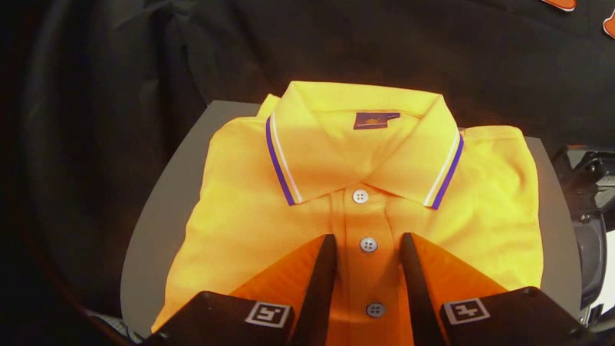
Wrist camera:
Question: What's the z-distance of pixel <546, 245> from the camera? (in cm) Answer in JSON.
Answer: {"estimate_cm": 13.5}

Question: depth of pixel <366, 3>
(in cm) Answer in JSON.
Answer: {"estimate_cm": 43.7}

Question: Where in the image do you see the folded yellow polo shirt, and how far from the camera (in cm)? Answer in JSON.
Answer: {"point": [362, 203], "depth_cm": 15.8}

